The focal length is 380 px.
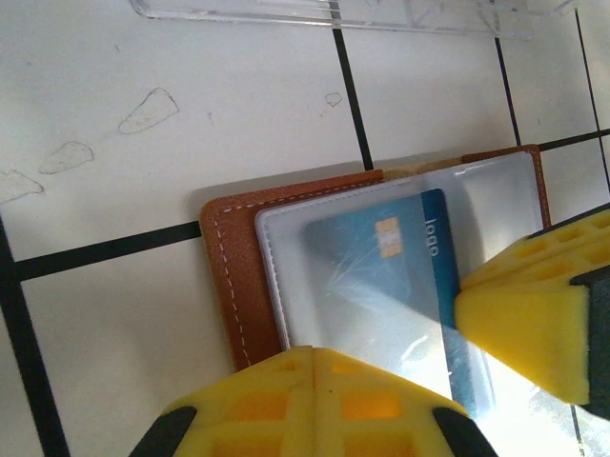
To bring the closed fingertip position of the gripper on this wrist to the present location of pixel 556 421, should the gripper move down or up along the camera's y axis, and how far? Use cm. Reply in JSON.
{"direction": "down", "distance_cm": 5.5}

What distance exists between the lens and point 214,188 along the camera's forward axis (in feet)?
0.314

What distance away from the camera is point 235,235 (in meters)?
0.091

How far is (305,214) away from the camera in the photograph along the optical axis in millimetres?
98

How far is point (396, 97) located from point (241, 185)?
7.1cm

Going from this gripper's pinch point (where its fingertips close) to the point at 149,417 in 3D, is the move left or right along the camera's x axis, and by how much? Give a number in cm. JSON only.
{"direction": "left", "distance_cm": 3.6}

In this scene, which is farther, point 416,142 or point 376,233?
point 416,142

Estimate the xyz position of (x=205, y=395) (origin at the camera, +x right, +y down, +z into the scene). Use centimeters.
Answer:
(-1.8, 3.0, 6.8)

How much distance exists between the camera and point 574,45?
22.2 cm

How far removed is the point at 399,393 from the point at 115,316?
0.061m

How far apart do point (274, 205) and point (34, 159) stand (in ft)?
0.171

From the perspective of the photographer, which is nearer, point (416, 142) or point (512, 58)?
point (416, 142)

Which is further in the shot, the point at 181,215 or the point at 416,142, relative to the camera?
the point at 416,142

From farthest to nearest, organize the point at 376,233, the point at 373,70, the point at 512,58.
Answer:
the point at 512,58 > the point at 373,70 > the point at 376,233

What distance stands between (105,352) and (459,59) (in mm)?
166

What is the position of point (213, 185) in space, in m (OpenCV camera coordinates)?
(-0.023, -0.012, 0.096)

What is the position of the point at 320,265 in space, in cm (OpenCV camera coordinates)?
(0.5, 0.9, 9.9)

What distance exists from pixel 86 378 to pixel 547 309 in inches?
4.30

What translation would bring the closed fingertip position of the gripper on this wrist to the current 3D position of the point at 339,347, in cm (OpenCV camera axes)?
(0.8, -0.3, 0.7)

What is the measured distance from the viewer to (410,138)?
13.7cm

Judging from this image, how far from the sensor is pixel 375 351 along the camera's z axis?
0.106 metres

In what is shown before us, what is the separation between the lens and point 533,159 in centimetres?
15.8

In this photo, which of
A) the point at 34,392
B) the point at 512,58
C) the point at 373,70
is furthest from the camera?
the point at 512,58

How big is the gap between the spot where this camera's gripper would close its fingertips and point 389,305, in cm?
3.1

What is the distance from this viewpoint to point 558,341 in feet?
0.312

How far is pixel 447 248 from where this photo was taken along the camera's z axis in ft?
0.400

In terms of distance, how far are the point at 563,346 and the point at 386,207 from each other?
5.7cm
